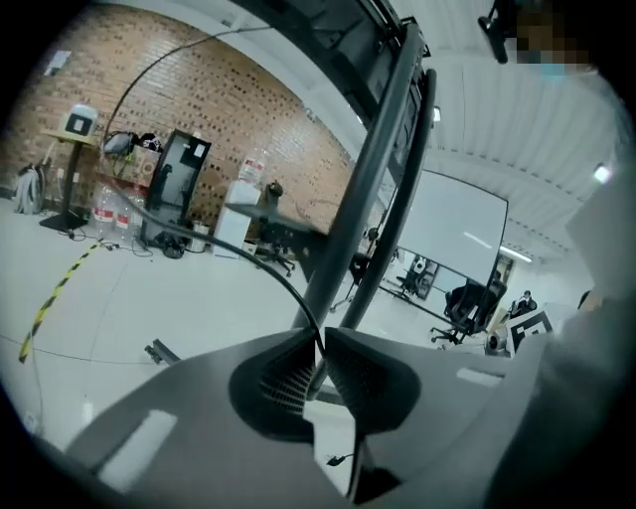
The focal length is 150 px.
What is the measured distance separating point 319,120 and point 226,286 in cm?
276.2

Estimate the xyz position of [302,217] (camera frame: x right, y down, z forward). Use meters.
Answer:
(-0.251, -0.648, 2.544)

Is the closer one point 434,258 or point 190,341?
point 190,341

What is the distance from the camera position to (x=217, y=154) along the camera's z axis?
4.390ft

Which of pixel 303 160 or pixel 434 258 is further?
pixel 303 160

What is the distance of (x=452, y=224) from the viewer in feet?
3.64

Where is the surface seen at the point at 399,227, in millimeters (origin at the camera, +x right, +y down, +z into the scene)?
(217, -72, 360)

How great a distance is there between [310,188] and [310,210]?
0.38 metres

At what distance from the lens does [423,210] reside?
1.26m

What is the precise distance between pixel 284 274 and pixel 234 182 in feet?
3.97

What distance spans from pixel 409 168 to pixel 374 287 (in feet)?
1.14

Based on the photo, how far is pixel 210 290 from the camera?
90.8cm

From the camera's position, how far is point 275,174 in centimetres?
193.2

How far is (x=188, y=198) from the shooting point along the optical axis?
1.11 metres

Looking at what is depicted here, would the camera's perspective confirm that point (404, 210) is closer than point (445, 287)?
Yes

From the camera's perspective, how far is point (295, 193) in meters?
2.27

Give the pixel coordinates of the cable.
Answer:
(273,271)

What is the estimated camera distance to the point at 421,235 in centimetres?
125.3
